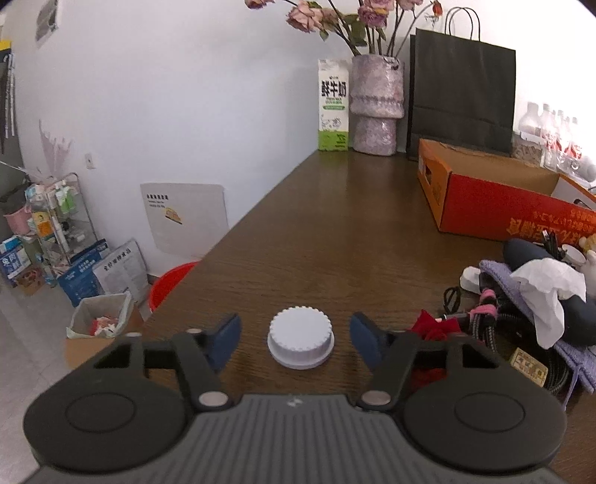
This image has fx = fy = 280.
What's the depth of the wooden desk near (335, 223) in this frame (centimetres)? Answer in a sentence.
Answer:
The wooden desk near (335, 223) sits 31.2cm from the camera.
What's the depth of the white ribbed cap near (300, 342) in this frame (centimetres)? Answer in a sentence.
Answer:
The white ribbed cap near (300, 342) sits 15.2cm from the camera.
What's the depth of the spot at (503, 294) in this frame (centimetres)? Answer in a sentence.
Answer:
The spot at (503, 294) sits 16.2cm from the camera.
